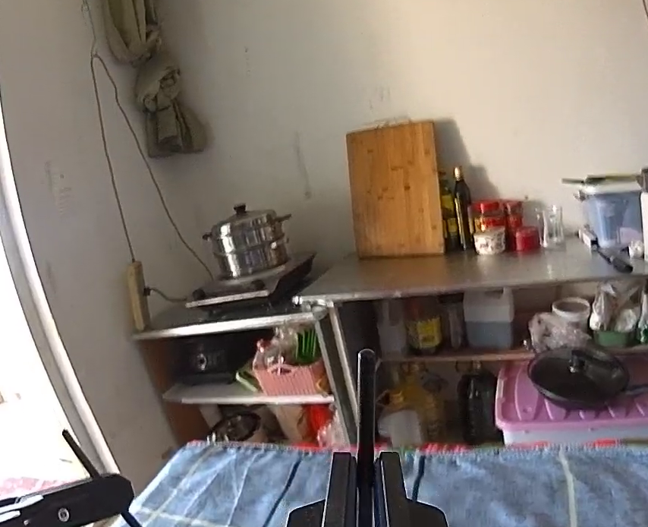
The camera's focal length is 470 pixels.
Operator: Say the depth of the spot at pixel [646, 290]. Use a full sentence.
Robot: The spot at pixel [646, 290] appears at a camera distance of 1.22 m.
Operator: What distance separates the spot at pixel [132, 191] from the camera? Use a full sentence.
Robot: Looking through the camera, the spot at pixel [132, 191] is about 1.60 m away.
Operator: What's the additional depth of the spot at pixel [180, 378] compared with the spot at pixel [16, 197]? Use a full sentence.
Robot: The camera's distance to the spot at pixel [180, 378] is greater than its distance to the spot at pixel [16, 197] by 0.46 m.
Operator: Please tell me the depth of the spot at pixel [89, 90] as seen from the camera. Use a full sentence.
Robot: Looking through the camera, the spot at pixel [89, 90] is about 1.44 m away.
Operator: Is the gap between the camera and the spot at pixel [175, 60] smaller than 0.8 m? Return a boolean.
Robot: False
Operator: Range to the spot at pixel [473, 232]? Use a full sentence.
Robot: The camera depth at the spot at pixel [473, 232] is 1.47 m.
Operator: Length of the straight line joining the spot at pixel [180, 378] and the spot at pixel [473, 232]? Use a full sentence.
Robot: The spot at pixel [180, 378] and the spot at pixel [473, 232] sit about 1.17 m from each other.
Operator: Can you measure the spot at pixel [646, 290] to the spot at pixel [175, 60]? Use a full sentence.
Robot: Measured point to point, the spot at pixel [646, 290] and the spot at pixel [175, 60] are 1.95 m apart.
